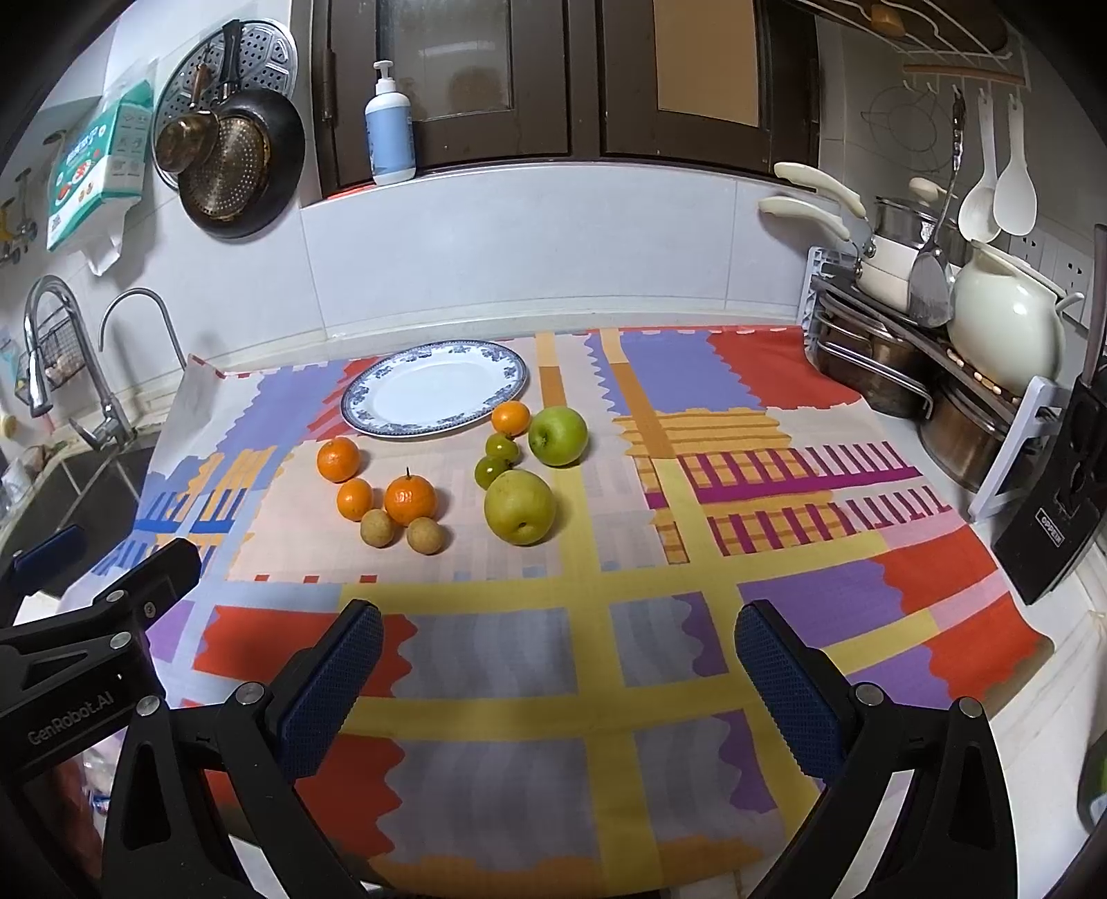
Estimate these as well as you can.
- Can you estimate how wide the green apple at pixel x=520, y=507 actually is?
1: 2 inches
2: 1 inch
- 1: 2 inches
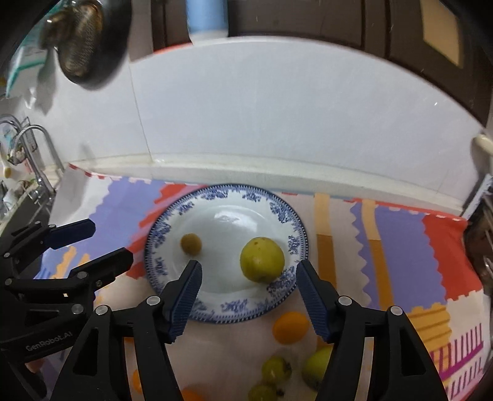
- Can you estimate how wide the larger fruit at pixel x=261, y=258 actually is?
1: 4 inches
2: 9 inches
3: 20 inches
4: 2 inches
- 4: 2 inches
